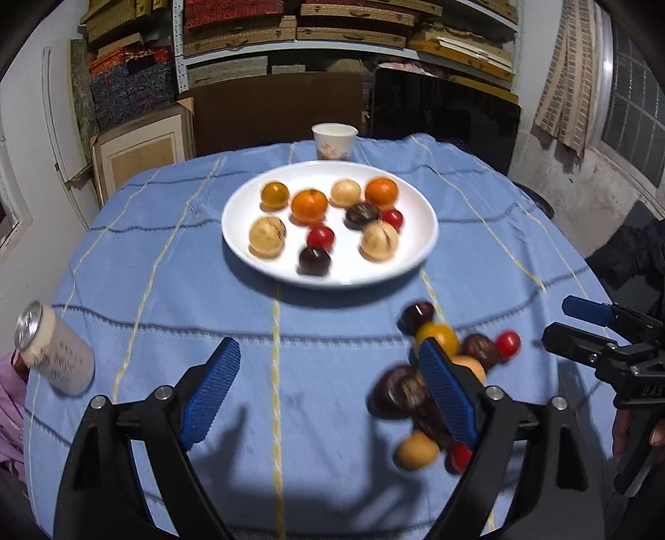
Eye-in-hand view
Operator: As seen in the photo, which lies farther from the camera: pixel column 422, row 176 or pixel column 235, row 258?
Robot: pixel column 422, row 176
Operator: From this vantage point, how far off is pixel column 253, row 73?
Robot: 90.8 centimetres
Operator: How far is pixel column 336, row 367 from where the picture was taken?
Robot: 19.8 centimetres
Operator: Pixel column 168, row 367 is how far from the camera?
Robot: 18.5 centimetres
